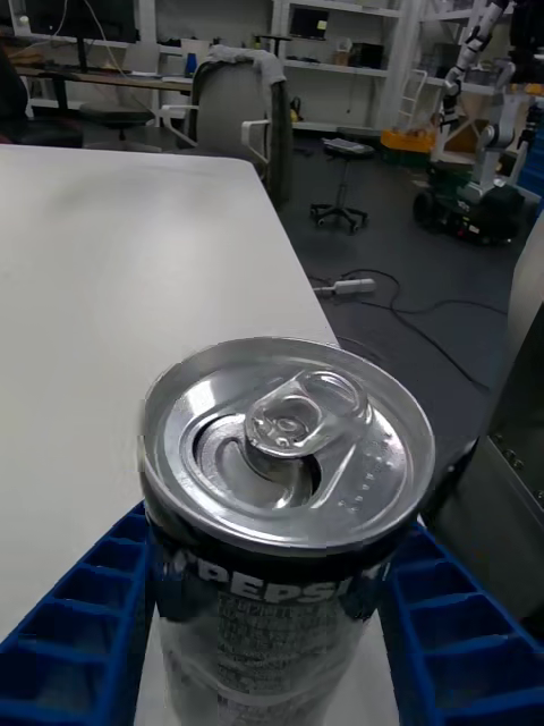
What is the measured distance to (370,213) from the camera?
11.156ft

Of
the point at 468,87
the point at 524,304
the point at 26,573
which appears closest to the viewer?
the point at 26,573

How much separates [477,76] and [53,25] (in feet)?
10.839

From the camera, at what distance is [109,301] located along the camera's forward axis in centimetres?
31.5

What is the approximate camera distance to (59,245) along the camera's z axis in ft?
1.272

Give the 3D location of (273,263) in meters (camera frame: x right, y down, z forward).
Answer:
(0.003, -0.091, 0.398)

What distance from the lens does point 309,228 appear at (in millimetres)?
3025

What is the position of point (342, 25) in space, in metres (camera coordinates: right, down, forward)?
(0.753, -3.542, 4.600)

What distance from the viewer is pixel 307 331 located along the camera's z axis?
0.304m

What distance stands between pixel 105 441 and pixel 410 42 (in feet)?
18.537

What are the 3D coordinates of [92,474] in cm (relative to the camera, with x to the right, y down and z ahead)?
(-7.7, 4.7, 19.1)

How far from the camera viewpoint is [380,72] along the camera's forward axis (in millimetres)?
4764

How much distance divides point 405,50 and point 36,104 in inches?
145.11

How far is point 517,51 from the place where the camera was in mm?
2533

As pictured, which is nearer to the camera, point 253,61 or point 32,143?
point 32,143

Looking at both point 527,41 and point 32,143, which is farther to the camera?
point 527,41

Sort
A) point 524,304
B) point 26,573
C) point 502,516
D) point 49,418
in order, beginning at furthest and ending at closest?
1. point 502,516
2. point 524,304
3. point 49,418
4. point 26,573

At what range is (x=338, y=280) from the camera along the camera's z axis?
2365 mm

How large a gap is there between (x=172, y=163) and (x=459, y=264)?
7.931 feet

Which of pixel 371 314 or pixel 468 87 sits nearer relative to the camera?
pixel 371 314

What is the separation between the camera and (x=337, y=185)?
158.33 inches

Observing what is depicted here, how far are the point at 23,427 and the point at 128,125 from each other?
409.3 cm

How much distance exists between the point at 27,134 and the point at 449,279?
90.35 inches
